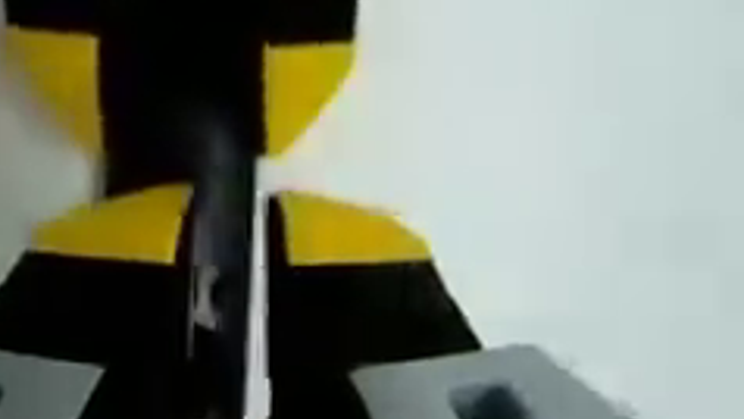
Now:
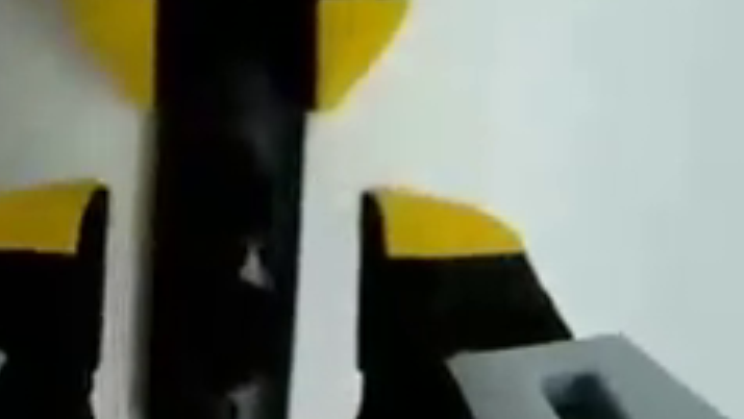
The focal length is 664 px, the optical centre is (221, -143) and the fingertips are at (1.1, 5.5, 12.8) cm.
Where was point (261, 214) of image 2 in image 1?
[211, 256]
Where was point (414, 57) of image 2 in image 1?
[362, 100]
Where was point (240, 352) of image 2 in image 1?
[194, 391]
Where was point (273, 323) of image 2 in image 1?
[225, 363]
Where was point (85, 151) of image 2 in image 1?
[35, 196]
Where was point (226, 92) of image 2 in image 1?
[176, 134]
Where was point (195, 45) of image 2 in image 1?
[141, 92]
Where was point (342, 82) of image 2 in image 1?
[290, 130]
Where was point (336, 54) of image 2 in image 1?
[283, 103]
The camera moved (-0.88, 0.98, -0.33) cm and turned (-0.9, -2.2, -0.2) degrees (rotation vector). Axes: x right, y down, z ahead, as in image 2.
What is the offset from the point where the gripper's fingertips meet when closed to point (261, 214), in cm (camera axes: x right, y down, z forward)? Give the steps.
Match in image 1: (211, 256)
Lens distortion: too large to triangulate
Depth ~ 15.5 cm
Right of the camera ~ 1.0 cm
Down from the camera ~ 9.3 cm
From the fingertips = (right, down, depth) - fingertips = (1.0, 9.3, 15.5) - (1.1, 5.5, 12.8) = (-0.1, 3.8, 2.7) cm
Is that point where the fingertips would close? no
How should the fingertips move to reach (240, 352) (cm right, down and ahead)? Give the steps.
Match in image 1: (194, 391)
Lens distortion: too large to triangulate
Depth ~ 13.8 cm
Right of the camera ~ 0.5 cm
Down from the camera ~ 12.9 cm
From the fingertips = (right, down, depth) - fingertips = (0.5, 12.9, 13.8) - (1.1, 5.5, 12.8) = (-0.6, 7.4, 1.0) cm
Is that point where the fingertips would close? no
